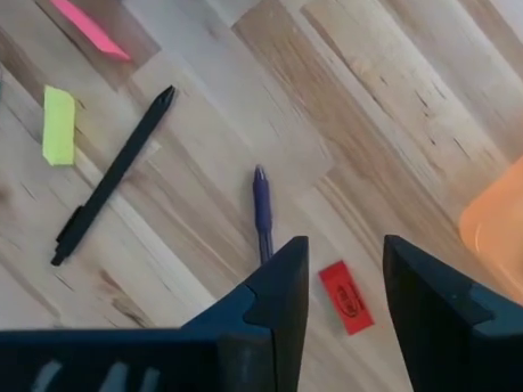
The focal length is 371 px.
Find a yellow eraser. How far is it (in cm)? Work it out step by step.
Pixel: (59, 123)
Edges: (57, 166), (59, 89)
Size in pixels = √((59 − 57)² + (166 − 89)²) = 77 px
True size ≈ 5.0 cm
Distance from the camera = focal length × true size ÷ size in pixels = 371 × 5.0 ÷ 77 = 24.1 cm
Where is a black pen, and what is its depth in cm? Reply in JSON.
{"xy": [116, 176], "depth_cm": 24.9}
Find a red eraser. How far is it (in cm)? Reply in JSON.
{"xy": [346, 298], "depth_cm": 25.9}
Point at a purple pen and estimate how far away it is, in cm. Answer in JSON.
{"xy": [265, 215], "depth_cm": 25.3}
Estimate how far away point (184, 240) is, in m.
0.26
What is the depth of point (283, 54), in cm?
25.4
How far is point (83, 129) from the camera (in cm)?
24.9
